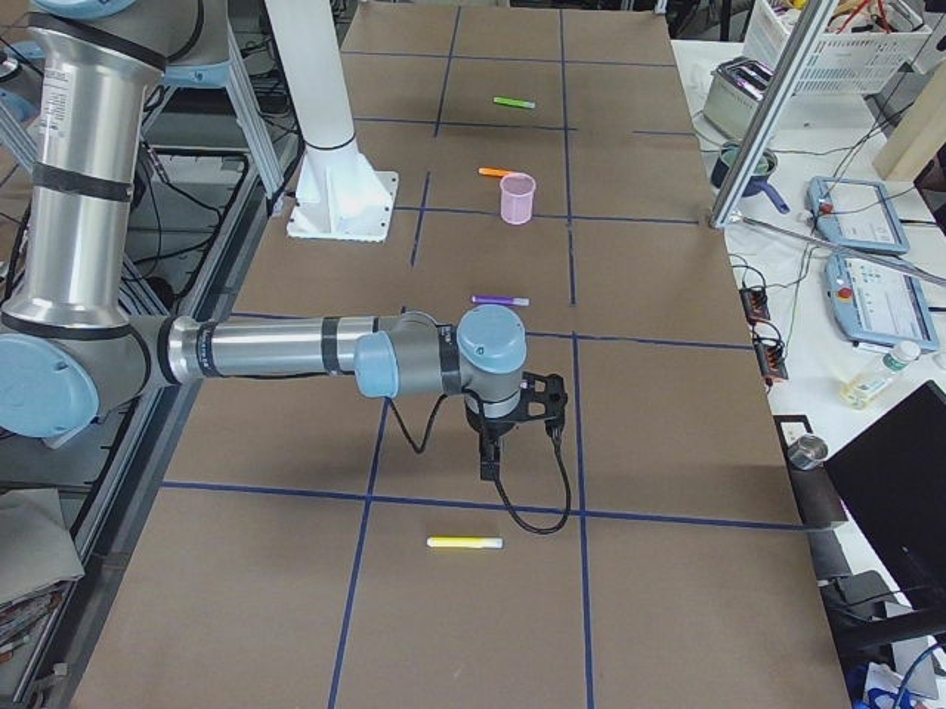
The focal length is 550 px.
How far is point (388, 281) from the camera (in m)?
1.337
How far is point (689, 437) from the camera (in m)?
1.099
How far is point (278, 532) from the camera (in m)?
0.987
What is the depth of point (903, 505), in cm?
84.4
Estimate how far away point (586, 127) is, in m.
1.708
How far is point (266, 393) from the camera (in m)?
1.153
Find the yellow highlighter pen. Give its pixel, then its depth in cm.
(476, 542), 97.1 cm
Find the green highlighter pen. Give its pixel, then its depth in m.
(504, 101), 1.778 m
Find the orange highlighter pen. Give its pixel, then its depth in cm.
(482, 170), 157.2 cm
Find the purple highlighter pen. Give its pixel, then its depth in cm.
(518, 300), 129.4 cm
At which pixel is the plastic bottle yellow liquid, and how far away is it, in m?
(859, 390), 1.213 m
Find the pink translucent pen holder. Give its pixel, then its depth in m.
(516, 195), 1.395 m
